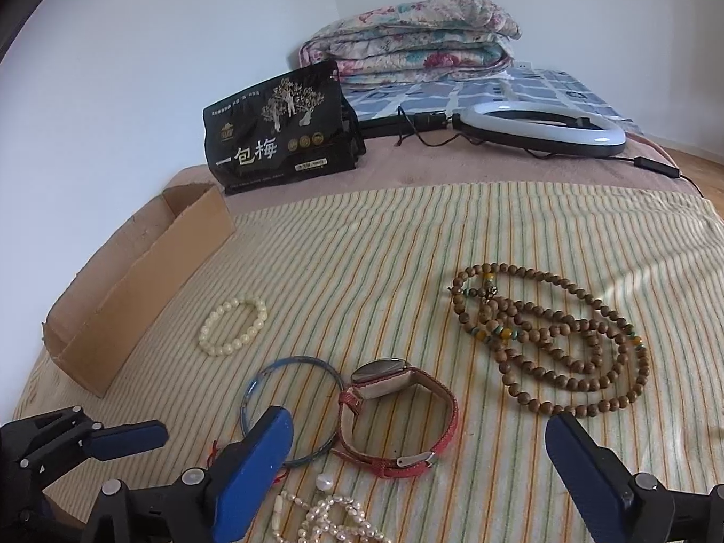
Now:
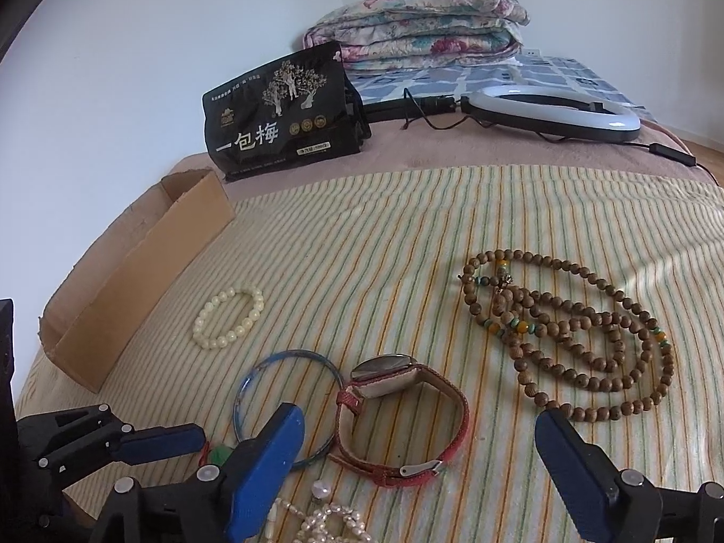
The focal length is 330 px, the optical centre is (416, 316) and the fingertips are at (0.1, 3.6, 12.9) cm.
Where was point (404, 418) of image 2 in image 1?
[400, 416]
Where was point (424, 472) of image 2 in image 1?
[418, 463]
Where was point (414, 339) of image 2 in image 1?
[408, 345]
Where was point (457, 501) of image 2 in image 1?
[448, 490]
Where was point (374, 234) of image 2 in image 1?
[370, 249]
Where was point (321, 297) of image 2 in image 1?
[321, 308]
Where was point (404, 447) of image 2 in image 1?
[400, 442]
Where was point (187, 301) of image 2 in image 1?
[191, 310]
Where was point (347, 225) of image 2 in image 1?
[344, 240]
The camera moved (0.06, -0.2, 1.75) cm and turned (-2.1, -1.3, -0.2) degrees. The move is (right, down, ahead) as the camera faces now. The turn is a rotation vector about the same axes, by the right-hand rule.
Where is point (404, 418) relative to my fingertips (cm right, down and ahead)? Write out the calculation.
Same point in image 1: (400, 416)
Lens distortion: small
With the camera's turn undone = (400, 416) rotated by (2.1, 1.3, 0.2) degrees = (407, 403)
Shift in y = 403 − 418 = -15 px
Pixels from centre = 403 − 316 = 87 px
Depth = (focal length × move down − pixels from centre × move ahead) / shift = (330 × (-0.2) − 87 × 1.75) / (-15) = (-66 − 152.25) / (-15) = -218.25 / (-15) = 14.6 cm
Right of the camera = (x − centre x) × depth / focal length = (404 − 416) × 14.6 / 330 = -0.5 cm
Down from the camera = (y − centre y) × depth / focal length = (418 − 316) × 14.6 / 330 = 4.5 cm
Offset = (right, down, depth) − fingertips = (-0.5, 4.5, 14.6) − (0.1, 3.6, 12.9) = (-0.6, 0.9, 1.7) cm
Is that point where the fingertips would close? maybe
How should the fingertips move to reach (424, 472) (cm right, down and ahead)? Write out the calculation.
Same point in image 1: (418, 463)
Lens distortion: too large to triangulate
Depth ≈ 12.0 cm
Right of the camera ≈ 0.3 cm
Down from the camera ≈ 6.2 cm
Offset = (right, down, depth) − fingertips = (0.3, 6.2, 12.0) − (0.1, 3.6, 12.9) = (0.2, 2.6, -0.9) cm
Is that point where the fingertips would close? no
